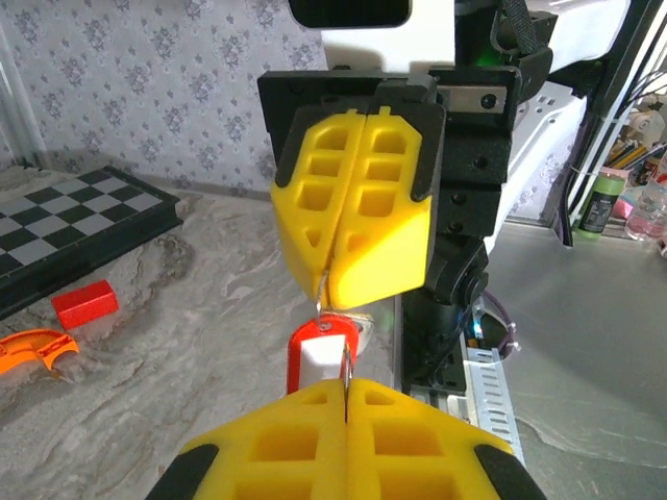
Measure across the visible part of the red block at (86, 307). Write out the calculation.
Physical span ≈ 3.9 cm
Endpoints: (80, 289), (91, 320)
Span in pixels = √((91 - 80)² + (320 - 289)²) = 33 px
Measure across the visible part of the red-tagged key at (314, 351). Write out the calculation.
Physical span ≈ 2.2 cm
Endpoints: (287, 360), (358, 338)
Span in pixels = √((358 - 287)² + (360 - 338)²) = 74 px
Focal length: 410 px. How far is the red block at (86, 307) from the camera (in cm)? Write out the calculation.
Depth = focal length · physical span / span in pixels = 410 · 3.9 / 33 = 48.5 cm
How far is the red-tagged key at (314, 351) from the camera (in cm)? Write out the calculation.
Depth = focal length · physical span / span in pixels = 410 · 2.2 / 74 = 12.2 cm
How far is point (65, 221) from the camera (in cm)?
55.8
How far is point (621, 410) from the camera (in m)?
0.44
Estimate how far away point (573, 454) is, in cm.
39.8
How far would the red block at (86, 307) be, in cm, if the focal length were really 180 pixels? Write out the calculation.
Depth = focal length · physical span / span in pixels = 180 · 3.9 / 33 = 21.3 cm
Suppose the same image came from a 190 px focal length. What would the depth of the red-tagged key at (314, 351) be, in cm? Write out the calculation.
Depth = focal length · physical span / span in pixels = 190 · 2.2 / 74 = 5.6 cm
